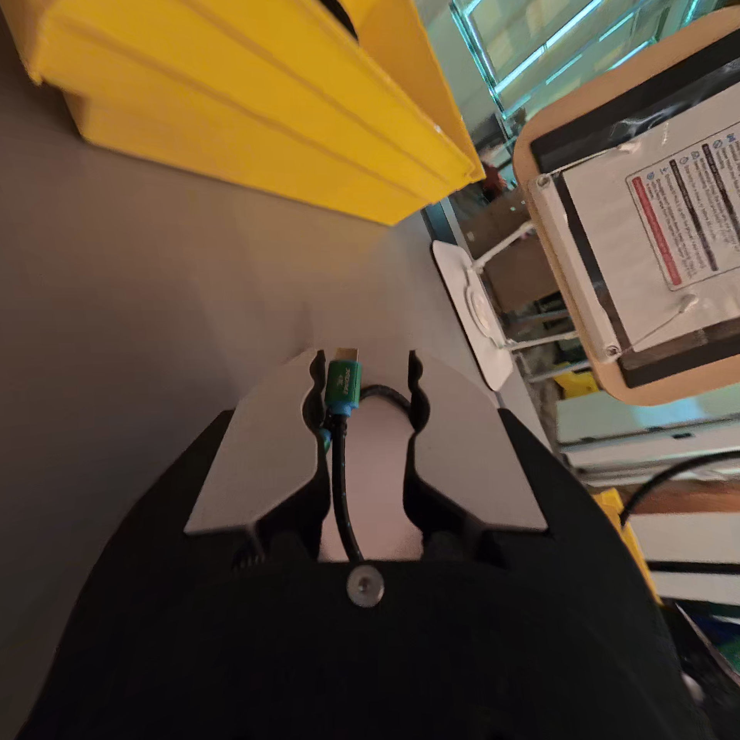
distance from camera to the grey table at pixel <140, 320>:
12.9 cm
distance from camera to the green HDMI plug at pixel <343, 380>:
17.5 cm
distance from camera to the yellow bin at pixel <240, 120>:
14.6 cm
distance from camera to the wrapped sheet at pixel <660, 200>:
31.1 cm
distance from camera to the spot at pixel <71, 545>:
9.5 cm
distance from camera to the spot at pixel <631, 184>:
31.6 cm
